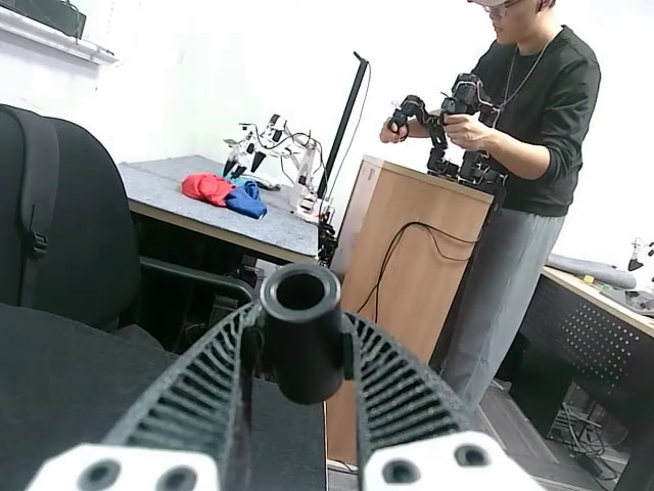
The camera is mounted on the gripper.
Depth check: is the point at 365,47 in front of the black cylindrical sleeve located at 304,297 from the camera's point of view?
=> Nope
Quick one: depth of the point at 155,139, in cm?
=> Somewhere near 171.7 centimeters.
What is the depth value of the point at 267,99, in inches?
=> It's 88.5 inches away.
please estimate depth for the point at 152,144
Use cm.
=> Around 168.9 centimeters.
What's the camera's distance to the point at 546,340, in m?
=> It's 2.357 meters away.
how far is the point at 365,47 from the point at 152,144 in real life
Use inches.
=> It comes to 45.1 inches.
